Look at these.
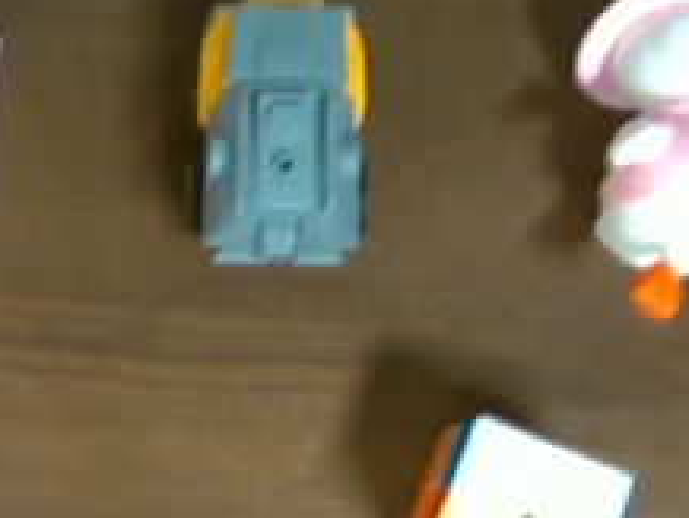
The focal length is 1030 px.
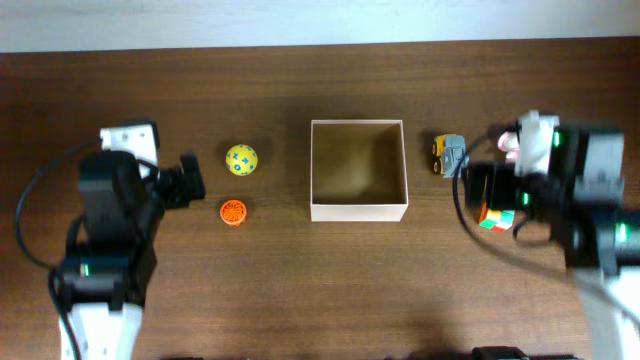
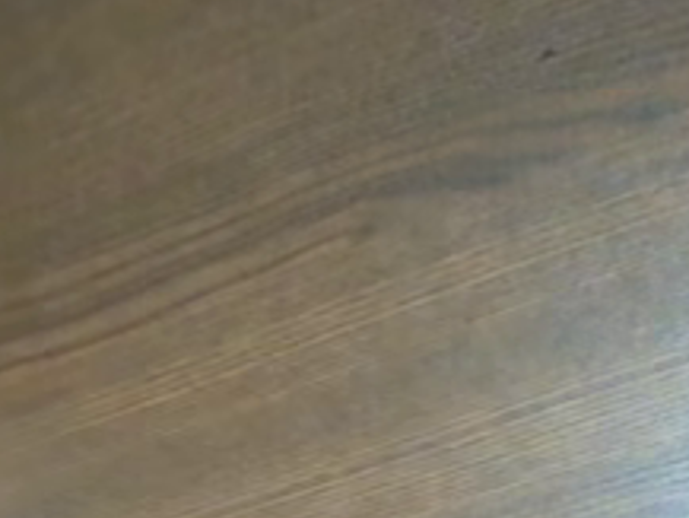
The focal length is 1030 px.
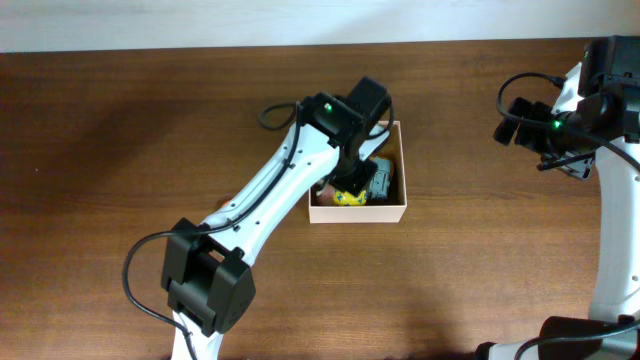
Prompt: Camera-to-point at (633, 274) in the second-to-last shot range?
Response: 0.347 m.

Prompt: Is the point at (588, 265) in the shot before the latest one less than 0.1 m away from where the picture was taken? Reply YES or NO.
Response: NO.

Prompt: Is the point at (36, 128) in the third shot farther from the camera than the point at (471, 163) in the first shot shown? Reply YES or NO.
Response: NO.

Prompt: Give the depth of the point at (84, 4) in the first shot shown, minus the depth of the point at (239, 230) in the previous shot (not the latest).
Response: 0.064 m.

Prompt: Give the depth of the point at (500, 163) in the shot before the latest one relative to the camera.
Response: 0.343 m.

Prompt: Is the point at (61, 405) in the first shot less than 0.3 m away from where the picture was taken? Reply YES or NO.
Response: NO.

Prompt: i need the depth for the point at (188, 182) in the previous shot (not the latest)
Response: 0.343 m.

